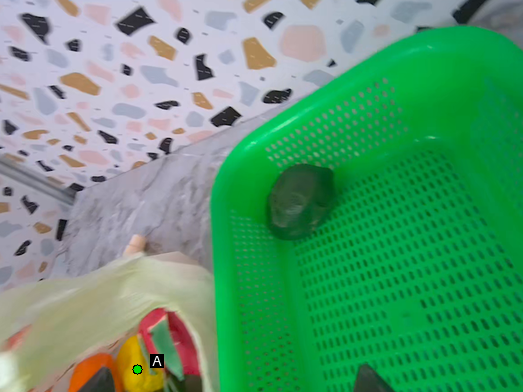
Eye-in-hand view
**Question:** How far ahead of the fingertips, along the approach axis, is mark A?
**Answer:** Roughly 6.6 inches.

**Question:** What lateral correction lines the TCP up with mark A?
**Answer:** 4.2 inches left.

